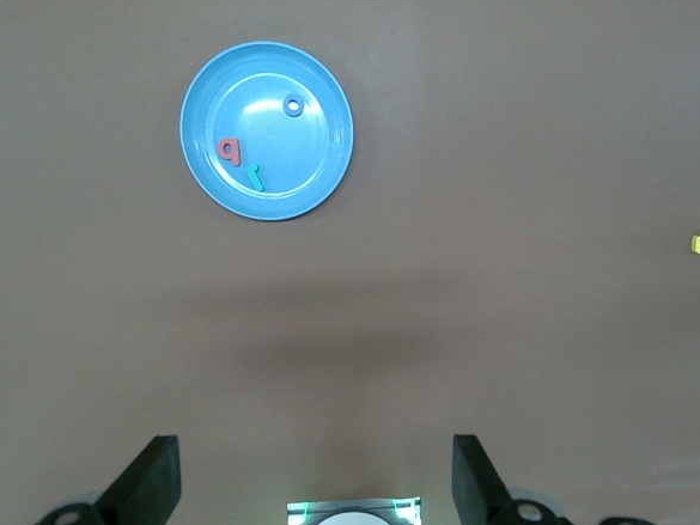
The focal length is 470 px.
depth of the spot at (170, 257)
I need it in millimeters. Around 579 mm
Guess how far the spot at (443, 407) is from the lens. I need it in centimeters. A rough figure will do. Around 64 cm
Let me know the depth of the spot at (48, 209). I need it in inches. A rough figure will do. Around 22 in
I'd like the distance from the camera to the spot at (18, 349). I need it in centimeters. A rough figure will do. Around 59 cm
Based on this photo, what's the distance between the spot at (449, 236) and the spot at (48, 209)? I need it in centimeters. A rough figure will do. Around 50 cm
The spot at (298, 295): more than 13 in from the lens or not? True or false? True
